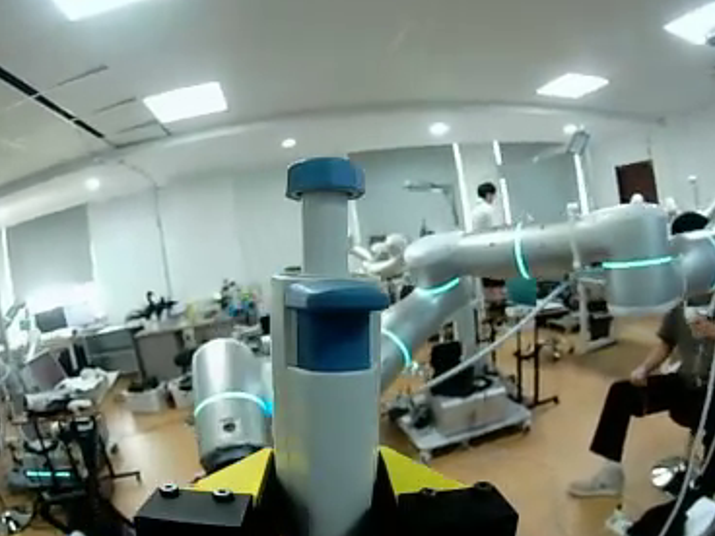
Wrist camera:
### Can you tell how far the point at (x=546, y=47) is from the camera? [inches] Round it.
approx. 107 inches

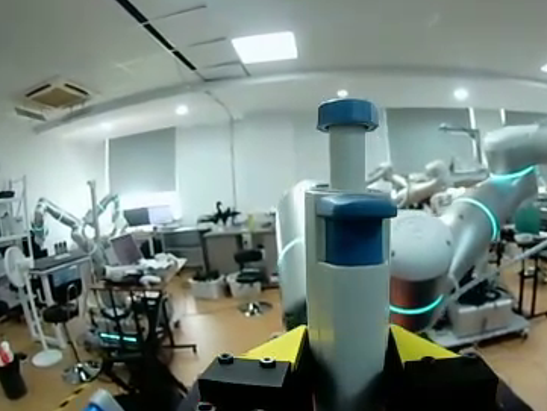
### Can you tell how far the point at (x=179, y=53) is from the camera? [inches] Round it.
approx. 114 inches

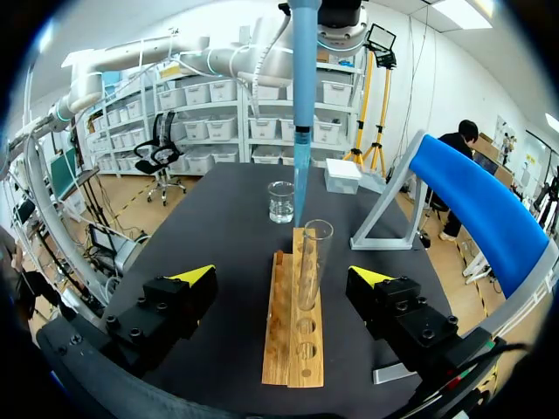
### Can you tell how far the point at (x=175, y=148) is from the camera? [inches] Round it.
approx. 65 inches

